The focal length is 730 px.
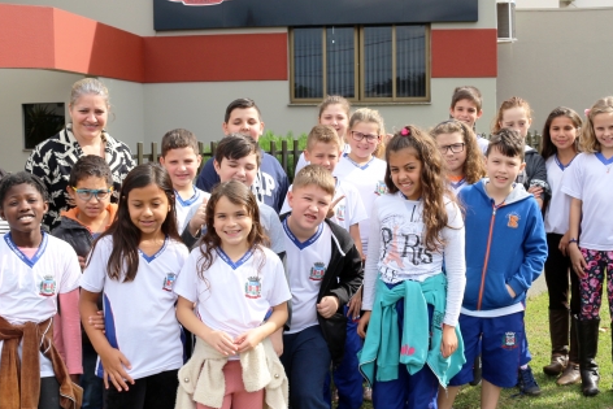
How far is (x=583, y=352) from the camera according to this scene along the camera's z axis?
4.55m

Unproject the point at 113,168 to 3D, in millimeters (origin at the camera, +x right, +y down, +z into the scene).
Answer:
(-1035, -195, 3904)

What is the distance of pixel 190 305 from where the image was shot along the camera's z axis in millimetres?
3091

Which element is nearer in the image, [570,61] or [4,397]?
[4,397]

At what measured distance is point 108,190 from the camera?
3473mm

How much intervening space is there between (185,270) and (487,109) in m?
11.3

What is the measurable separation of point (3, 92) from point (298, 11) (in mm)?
5384

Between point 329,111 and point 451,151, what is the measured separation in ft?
3.54

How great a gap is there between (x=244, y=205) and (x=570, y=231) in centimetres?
238

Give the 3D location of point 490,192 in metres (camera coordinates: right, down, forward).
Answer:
(0.99, -0.06, 3.98)

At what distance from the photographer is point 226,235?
311 centimetres

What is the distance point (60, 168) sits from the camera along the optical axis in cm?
376

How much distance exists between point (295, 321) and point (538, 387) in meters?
1.92

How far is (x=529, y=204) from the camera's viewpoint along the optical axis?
12.9ft

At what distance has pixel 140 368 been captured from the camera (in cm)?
306

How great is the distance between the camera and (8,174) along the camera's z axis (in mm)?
3358

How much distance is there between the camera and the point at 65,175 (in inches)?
148

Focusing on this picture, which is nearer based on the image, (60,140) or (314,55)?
(60,140)

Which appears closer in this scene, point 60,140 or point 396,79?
point 60,140

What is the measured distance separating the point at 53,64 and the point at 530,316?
7.78 meters

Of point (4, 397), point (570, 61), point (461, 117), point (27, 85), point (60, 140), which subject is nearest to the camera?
point (4, 397)

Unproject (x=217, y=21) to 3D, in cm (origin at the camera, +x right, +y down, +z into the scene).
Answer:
(-163, -336, 1339)

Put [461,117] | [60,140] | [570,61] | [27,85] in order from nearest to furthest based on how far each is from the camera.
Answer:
[60,140], [461,117], [27,85], [570,61]
